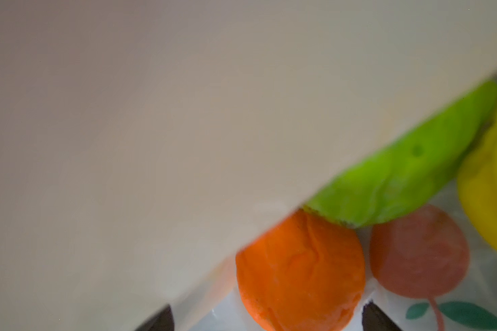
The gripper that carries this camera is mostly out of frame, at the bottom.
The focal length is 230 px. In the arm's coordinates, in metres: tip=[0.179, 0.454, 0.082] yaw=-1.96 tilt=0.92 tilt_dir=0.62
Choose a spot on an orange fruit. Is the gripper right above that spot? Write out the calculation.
Orange fruit: at (300, 268)
Going straight down, the gripper lands at: (282, 306)
Gap right in the image ≈ 0.006 m
Gap up in the image ≈ 0.017 m
Image right, in the arm's axes = (cos(yaw), sin(yaw)) = (cos(-1.96), sin(-1.96)) = (-0.379, -0.925)
Image up, in the arm's axes = (-sin(yaw), cos(yaw)) = (0.925, -0.379)
Move = gap right · image right + gap up · image up = 0.006 · (-0.379, -0.925) + 0.017 · (0.925, -0.379) = (0.013, -0.012) m
New position = tip + move = (0.179, 0.454) + (0.013, -0.012) = (0.192, 0.442) m
Distance to move = √(0.013² + (-0.012)²) = 0.018 m
Lined up (within 0.02 m)? 0.018 < 0.02, so yes
